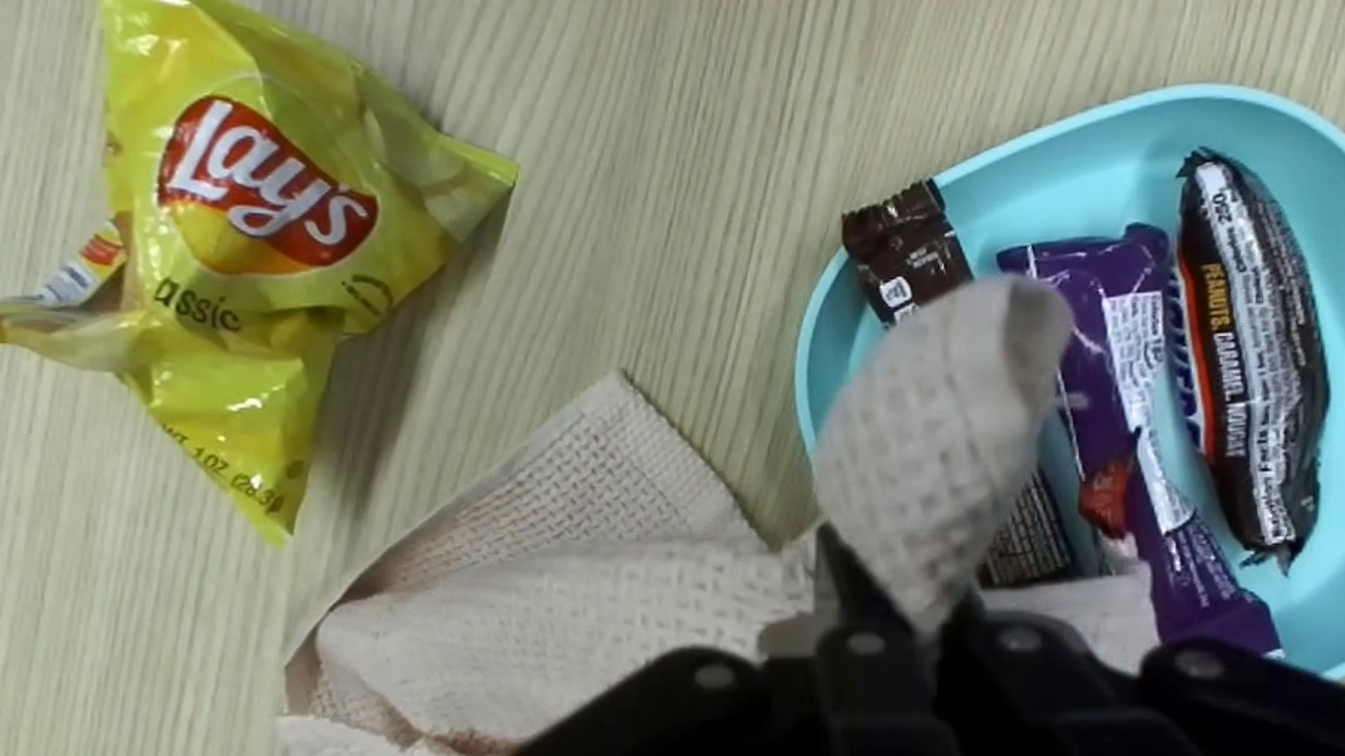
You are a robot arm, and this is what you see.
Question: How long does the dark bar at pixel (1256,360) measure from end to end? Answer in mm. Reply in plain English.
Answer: I'd put the dark bar at pixel (1256,360) at 126 mm.

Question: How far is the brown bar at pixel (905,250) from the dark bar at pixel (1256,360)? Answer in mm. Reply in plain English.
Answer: Best guess: 111 mm.

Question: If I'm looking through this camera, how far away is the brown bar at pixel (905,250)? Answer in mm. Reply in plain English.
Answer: The brown bar at pixel (905,250) sits about 323 mm away.

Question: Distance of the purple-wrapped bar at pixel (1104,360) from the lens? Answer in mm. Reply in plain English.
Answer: It's roughly 326 mm from the lens.

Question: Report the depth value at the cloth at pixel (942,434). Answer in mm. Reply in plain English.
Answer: 148 mm, roughly.

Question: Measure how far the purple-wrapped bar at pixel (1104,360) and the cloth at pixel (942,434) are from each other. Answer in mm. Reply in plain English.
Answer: 202 mm

